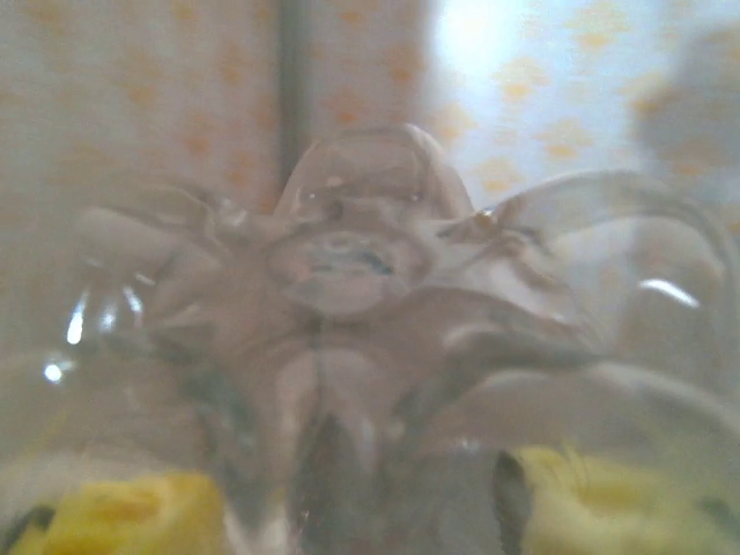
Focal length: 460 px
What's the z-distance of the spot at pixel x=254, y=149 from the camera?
The depth is 58.2 centimeters.
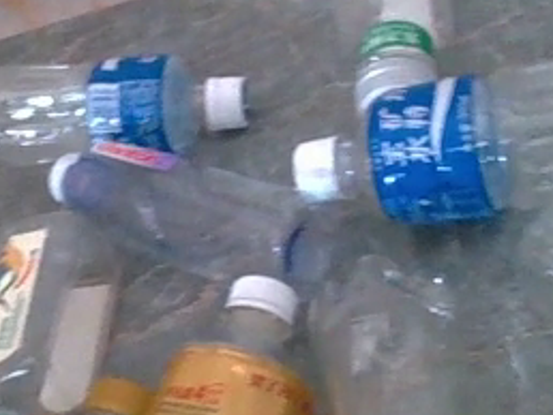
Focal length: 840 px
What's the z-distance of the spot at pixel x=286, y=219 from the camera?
The depth is 38.0 centimeters.
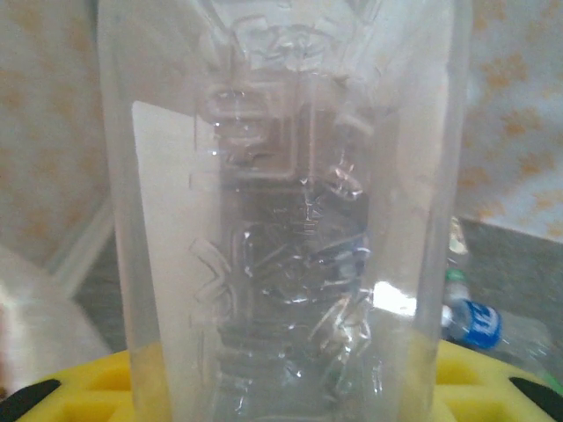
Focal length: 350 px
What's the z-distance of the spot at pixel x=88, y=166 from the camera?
The depth is 60.2 centimeters.
